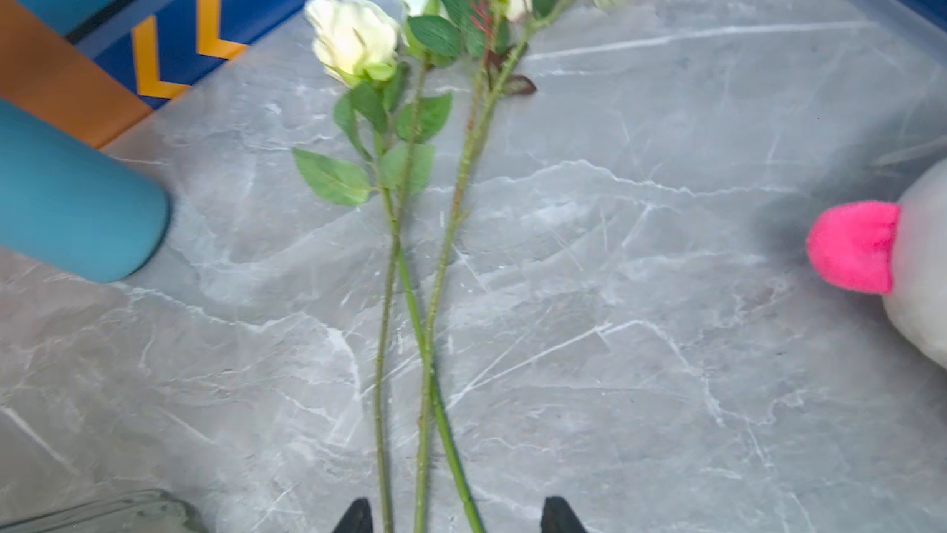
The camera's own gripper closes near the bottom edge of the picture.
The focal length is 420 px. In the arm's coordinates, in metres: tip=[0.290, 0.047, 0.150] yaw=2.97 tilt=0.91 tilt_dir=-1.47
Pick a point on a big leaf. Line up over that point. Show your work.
Big leaf: pixel (340, 183)
Where the gripper would land: (542, 487)
Offset right in the image ≈ -0.111 m
Offset up in the image ≈ 0.173 m
Image right, in the arm's axes = (cos(yaw), sin(yaw)) = (cos(2.97), sin(2.97)) = (-0.985, 0.171)
Image up, in the arm's axes = (-sin(yaw), cos(yaw)) = (-0.171, -0.985)
Move = offset right × image right + offset up × image up = -0.111 × (-0.985, 0.171) + 0.173 × (-0.171, -0.985) = (0.080, -0.189) m
New position = tip + move = (0.290, 0.047) + (0.080, -0.189) = (0.370, -0.142) m
Distance to move = √(0.080² + (-0.189)²) = 0.205 m
Lined up already (within 0.02 m)? 0.205 ≥ 0.02, so no
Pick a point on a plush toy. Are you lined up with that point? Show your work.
Plush toy: pixel (934, 253)
Where the gripper would land: (542, 487)
Offset right in the image ≈ 0.156 m
Offset up in the image ≈ 0.075 m
Image right, in the arm's axes = (cos(yaw), sin(yaw)) = (cos(2.97), sin(2.97)) = (-0.985, 0.171)
Image up, in the arm's axes = (-sin(yaw), cos(yaw)) = (-0.171, -0.985)
Move = offset right × image right + offset up × image up = 0.156 × (-0.985, 0.171) + 0.075 × (-0.171, -0.985) = (-0.166, -0.047) m
New position = tip + move = (0.290, 0.047) + (-0.166, -0.047) = (0.124, 0.000) m
Distance to move = √((-0.166)² + (-0.047)²) = 0.173 m
Lined up (within 0.02 m)? 0.173 ≥ 0.02, so no
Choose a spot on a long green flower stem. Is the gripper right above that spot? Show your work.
Long green flower stem: pixel (415, 125)
Where the gripper would land: (542, 487)
Offset right in the image ≈ -0.068 m
Offset up in the image ≈ 0.223 m
Image right, in the arm's axes = (cos(yaw), sin(yaw)) = (cos(2.97), sin(2.97)) = (-0.985, 0.171)
Image up, in the arm's axes = (-sin(yaw), cos(yaw)) = (-0.171, -0.985)
Move = offset right × image right + offset up × image up = -0.068 × (-0.985, 0.171) + 0.223 × (-0.171, -0.985) = (0.029, -0.231) m
New position = tip + move = (0.290, 0.047) + (0.029, -0.231) = (0.319, -0.184) m
Distance to move = √(0.029² + (-0.231)²) = 0.233 m
Lined up (within 0.02 m)? 0.233 ≥ 0.02, so no
